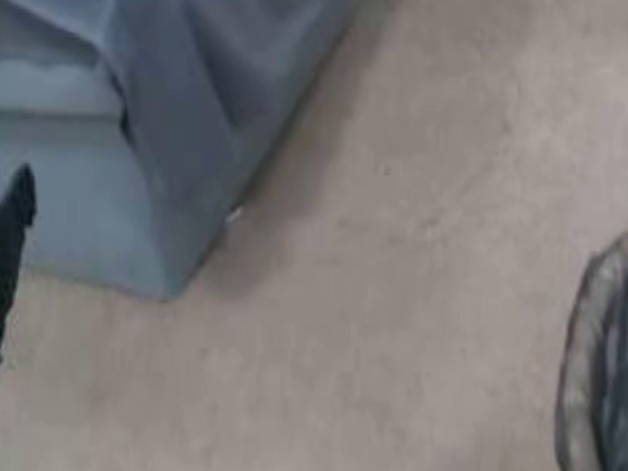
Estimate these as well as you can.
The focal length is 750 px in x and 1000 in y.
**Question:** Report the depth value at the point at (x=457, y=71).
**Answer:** 1.012 m

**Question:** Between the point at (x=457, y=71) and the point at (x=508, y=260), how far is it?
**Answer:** 0.305 m

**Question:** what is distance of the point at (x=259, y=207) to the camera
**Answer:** 0.887 m

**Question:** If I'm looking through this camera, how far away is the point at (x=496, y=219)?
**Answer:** 0.811 m

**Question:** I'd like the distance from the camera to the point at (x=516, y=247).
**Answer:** 0.778 m

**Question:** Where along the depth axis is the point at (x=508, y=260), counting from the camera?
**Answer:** 0.766 m

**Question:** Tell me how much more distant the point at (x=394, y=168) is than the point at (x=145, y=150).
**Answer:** 0.258 m

